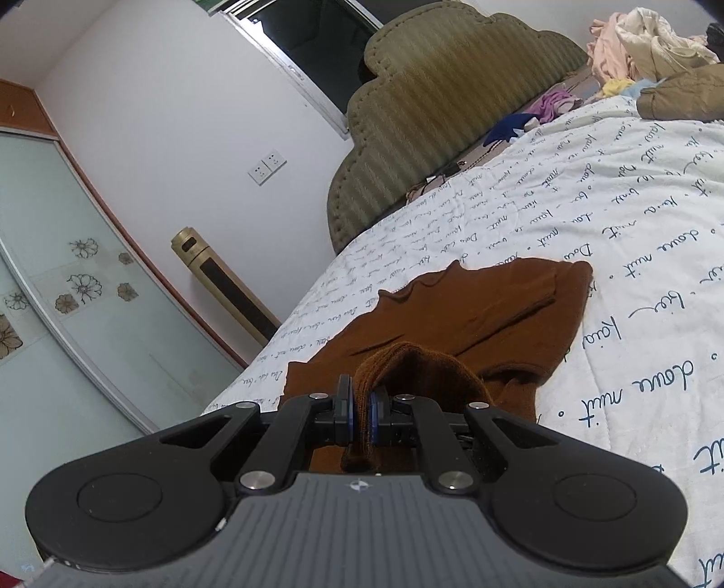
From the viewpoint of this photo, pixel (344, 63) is 1.44 meters away.
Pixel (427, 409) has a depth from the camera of 0.09 meters.
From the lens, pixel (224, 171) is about 1.43 meters away.
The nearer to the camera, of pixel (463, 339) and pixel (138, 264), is pixel (463, 339).
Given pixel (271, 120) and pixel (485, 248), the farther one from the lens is pixel (271, 120).
